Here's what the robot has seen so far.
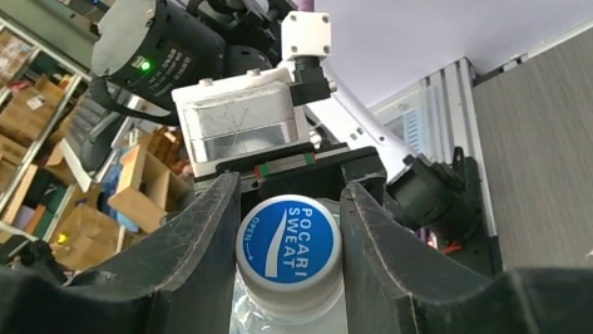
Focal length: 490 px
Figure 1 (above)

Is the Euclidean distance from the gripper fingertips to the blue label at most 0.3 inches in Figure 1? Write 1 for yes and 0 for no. 0
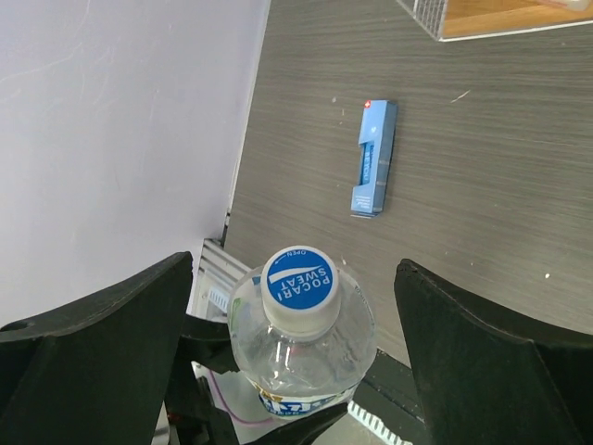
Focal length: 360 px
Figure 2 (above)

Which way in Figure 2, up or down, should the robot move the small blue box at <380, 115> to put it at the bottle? down
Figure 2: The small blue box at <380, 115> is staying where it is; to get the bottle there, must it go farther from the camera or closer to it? farther
